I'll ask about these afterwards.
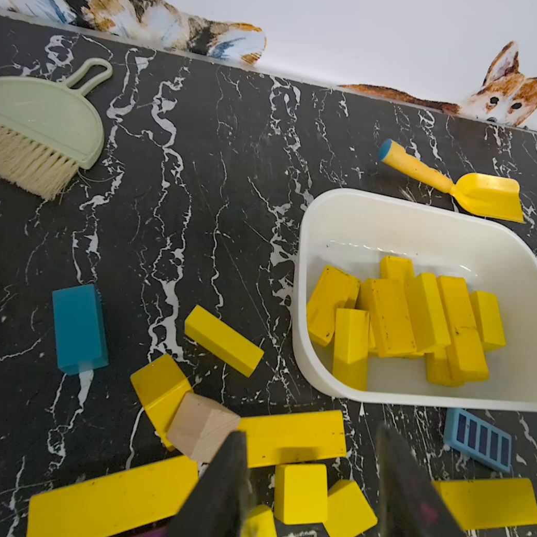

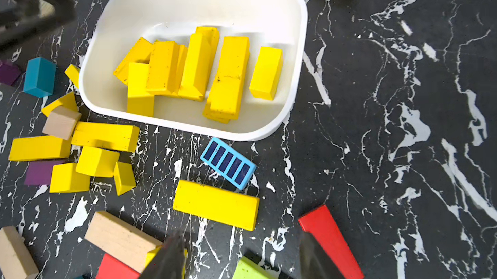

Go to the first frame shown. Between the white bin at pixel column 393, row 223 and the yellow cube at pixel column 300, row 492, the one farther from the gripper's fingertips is the white bin.
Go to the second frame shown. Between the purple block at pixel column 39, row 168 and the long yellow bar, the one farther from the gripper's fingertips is the purple block.
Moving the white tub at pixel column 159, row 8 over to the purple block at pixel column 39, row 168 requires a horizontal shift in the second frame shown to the left.
